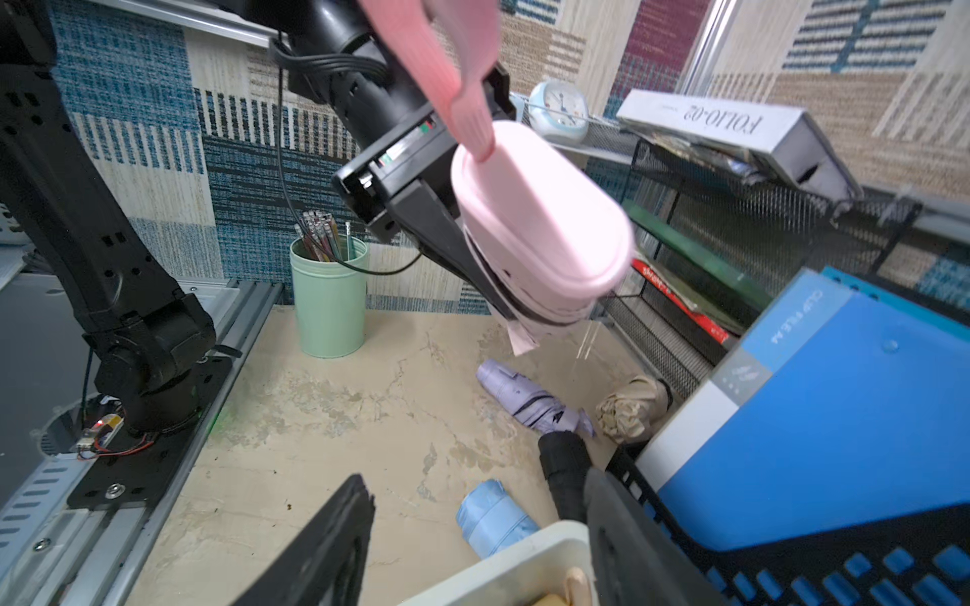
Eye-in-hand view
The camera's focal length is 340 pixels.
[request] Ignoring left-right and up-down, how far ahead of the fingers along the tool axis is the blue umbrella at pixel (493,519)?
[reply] 15.9 centimeters
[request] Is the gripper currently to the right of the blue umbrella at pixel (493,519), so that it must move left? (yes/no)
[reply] no
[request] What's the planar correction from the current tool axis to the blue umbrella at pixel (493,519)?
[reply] right 1.2 centimeters; down 26.0 centimeters
